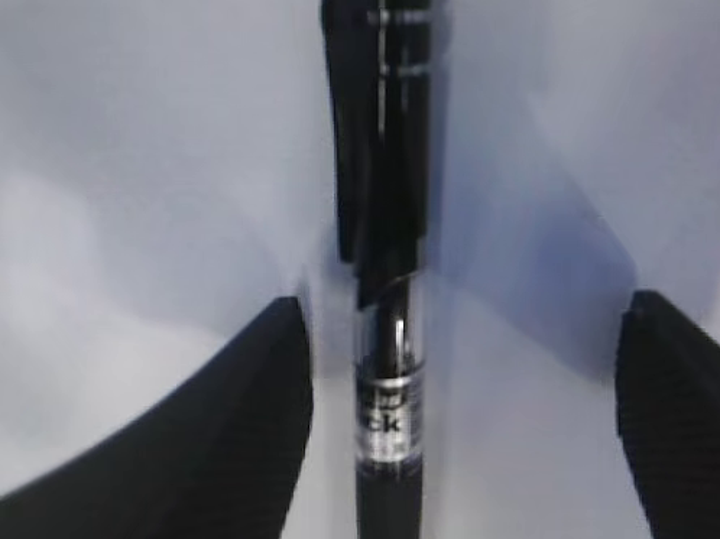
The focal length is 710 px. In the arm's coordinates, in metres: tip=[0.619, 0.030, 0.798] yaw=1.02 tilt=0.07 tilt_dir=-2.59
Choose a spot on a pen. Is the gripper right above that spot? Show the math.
Pen: at (388, 237)
Spot straight below the gripper: (459, 310)
Error right in the picture ≈ -0.011 m
Error up in the picture ≈ 0.018 m
Picture right, in the arm's axes = (cos(yaw), sin(yaw)) = (cos(1.02), sin(1.02)) = (0.523, 0.852)
Picture up, in the arm's axes = (-sin(yaw), cos(yaw)) = (-0.852, 0.523)
Move = error right × picture right + error up × picture up = -0.011 × (0.523, 0.852) + 0.018 × (-0.852, 0.523) = (-0.021, 0.000) m
New position = tip + move = (0.619, 0.030) + (-0.021, 0.000) = (0.598, 0.030) m
Distance to move = √((-0.021)² + 0.000²) = 0.021 m
Lined up (within 0.02 m)? 0.021 ≥ 0.02, so no
